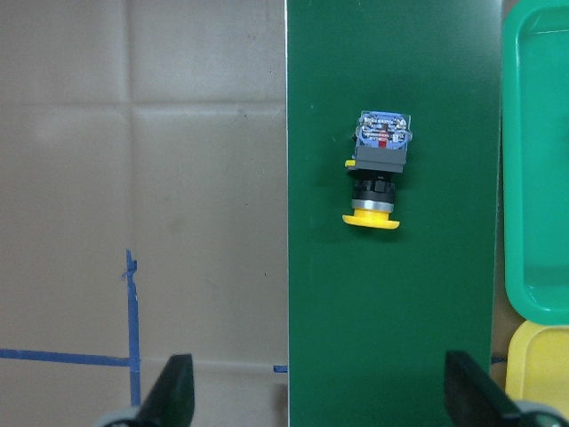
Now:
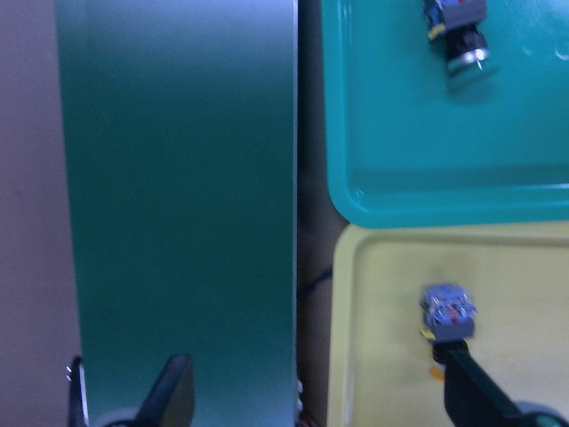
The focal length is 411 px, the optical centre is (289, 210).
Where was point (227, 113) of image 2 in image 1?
[433, 235]
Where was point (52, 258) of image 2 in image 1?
[242, 341]
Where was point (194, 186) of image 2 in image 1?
[401, 297]
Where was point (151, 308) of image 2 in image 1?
[358, 401]
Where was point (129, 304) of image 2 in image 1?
[338, 397]
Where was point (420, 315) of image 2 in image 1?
out of view
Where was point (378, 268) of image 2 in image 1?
[543, 356]
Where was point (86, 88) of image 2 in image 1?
[312, 215]
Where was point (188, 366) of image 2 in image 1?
on the gripper
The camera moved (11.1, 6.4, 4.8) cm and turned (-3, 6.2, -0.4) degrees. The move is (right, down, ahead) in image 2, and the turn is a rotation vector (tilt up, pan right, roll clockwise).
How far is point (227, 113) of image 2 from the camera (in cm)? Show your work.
Same point in image 1: (433, 235)
Lens distortion: small
With the camera's turn undone = (433, 235) rotated by (3, -6.2, 0.4) degrees = (384, 214)
Shift in x = 384 - 227 = 157 px
Pixels from centre = 384 - 289 = 95 px
Depth = (focal length * move right - pixels from centre * move ahead) / shift = (411 * 11.1 - 95 * 4.8) / 157 = (4562.1 - 456) / 157 = 4106.1 / 157 = 26.2 cm
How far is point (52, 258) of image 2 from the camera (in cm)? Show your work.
Same point in image 1: (242, 341)
Lens distortion: small
With the camera's turn undone = (242, 341) rotated by (3, -6.2, 0.4) degrees = (196, 319)
Shift in x = 196 - 52 = 144 px
Pixels from centre = 196 - 289 = -93 px
Depth = (focal length * move right - pixels from centre * move ahead) / shift = (411 * 11.1 - (-93) * 4.8) / 144 = (4562.1 - (-446.4)) / 144 = 5008.5 / 144 = 34.8 cm
